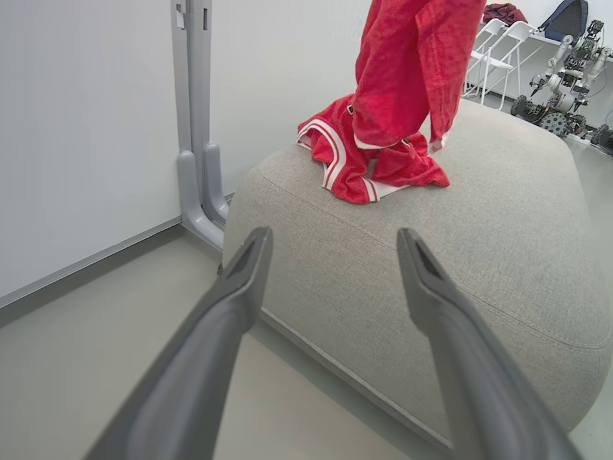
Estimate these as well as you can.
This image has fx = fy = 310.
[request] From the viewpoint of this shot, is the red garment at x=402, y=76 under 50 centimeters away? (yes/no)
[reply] yes
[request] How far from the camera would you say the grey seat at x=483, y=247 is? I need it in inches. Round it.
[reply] 15 inches
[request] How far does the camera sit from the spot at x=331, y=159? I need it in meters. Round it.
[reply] 0.45 meters
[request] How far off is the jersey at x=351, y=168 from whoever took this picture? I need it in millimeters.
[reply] 429 millimeters
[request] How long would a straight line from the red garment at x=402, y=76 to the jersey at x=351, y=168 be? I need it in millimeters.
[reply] 132 millimeters
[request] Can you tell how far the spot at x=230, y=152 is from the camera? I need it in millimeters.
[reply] 795 millimeters
